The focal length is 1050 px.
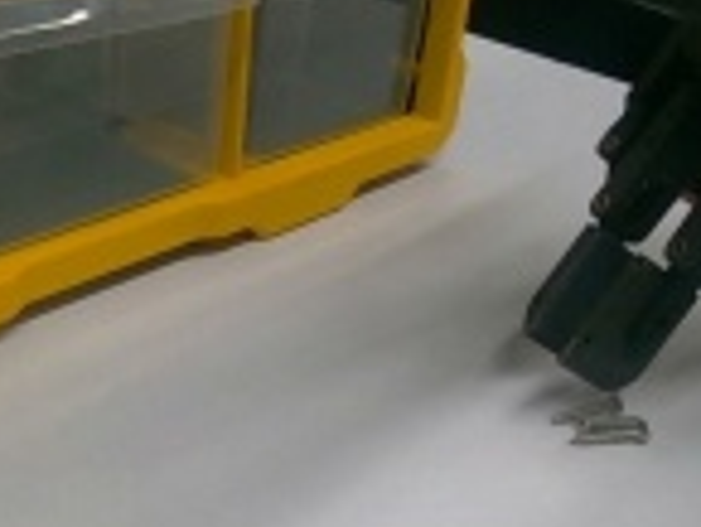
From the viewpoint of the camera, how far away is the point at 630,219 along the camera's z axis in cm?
33.4

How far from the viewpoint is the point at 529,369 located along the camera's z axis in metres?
0.349

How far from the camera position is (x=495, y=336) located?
0.365m

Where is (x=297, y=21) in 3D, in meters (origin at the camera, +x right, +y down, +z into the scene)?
(-0.020, -0.089, 0.395)

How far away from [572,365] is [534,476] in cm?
3.5

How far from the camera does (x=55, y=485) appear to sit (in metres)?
0.270

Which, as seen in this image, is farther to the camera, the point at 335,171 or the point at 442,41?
the point at 442,41

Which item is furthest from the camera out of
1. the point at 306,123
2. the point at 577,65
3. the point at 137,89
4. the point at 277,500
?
the point at 577,65

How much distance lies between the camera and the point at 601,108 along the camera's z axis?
0.583 metres

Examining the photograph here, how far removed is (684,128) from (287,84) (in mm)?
150

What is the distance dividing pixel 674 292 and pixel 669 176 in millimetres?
43

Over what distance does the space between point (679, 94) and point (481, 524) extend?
5.74 inches

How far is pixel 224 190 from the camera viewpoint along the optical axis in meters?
0.386

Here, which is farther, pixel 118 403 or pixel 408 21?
pixel 408 21

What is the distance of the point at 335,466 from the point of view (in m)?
0.291

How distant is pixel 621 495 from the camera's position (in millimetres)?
296

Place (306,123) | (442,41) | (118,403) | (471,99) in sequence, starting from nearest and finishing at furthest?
(118,403)
(306,123)
(442,41)
(471,99)

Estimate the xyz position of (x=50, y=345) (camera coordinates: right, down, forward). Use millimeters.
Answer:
(-94, 26, 325)

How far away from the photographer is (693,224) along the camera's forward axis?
0.294m

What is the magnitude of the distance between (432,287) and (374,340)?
45 millimetres

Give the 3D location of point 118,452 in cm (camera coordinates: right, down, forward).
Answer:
(-6.4, 5.2, 28.5)

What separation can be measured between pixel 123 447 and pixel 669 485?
0.513ft

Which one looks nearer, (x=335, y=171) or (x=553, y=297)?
(x=553, y=297)
